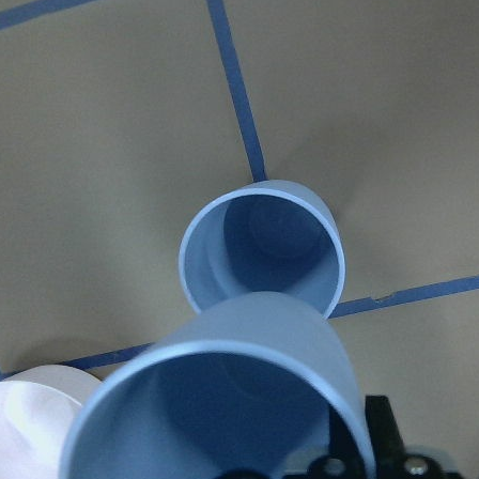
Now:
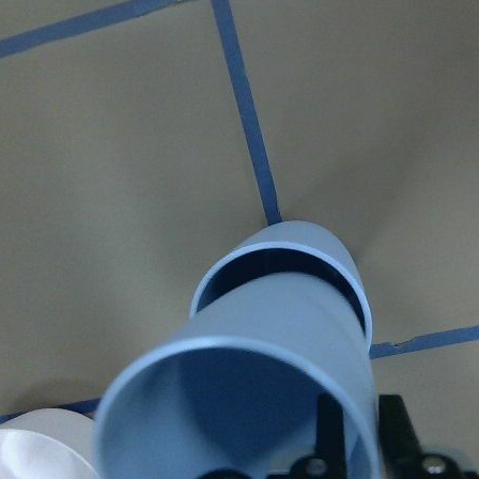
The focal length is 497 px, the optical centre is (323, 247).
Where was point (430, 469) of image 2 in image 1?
on the gripper
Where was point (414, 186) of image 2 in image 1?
[392, 149]
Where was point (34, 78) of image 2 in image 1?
[32, 48]
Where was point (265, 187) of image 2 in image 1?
[252, 151]
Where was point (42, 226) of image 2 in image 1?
[41, 190]
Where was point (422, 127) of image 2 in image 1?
[399, 93]
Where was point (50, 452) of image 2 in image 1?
[52, 407]
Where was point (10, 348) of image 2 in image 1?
[12, 308]
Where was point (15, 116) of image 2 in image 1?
[14, 84]
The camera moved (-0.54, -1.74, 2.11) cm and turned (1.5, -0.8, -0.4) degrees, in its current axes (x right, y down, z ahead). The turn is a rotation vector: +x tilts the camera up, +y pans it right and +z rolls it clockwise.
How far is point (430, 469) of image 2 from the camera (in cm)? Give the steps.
In image 1: it moves with the camera, so can't triangulate
Depth by eye ≈ 11.1 cm
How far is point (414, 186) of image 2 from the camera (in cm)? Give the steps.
In image 1: (392, 149)
Lens distortion: small
Without the rotation = (392, 149) rotated by (-1.5, 0.8, 0.4) degrees = (399, 163)
Parallax in y = 163 - 186 = -23 px
Pixels from centre = 163 - 247 = -84 px
Depth = (focal length × move down - pixels from centre × move ahead) / parallax = (497 × (-1.74) - (-84) × 2.11) / (-23) = (-864.78 - (-177.24)) / (-23) = -687.54 / (-23) = 29.9 cm
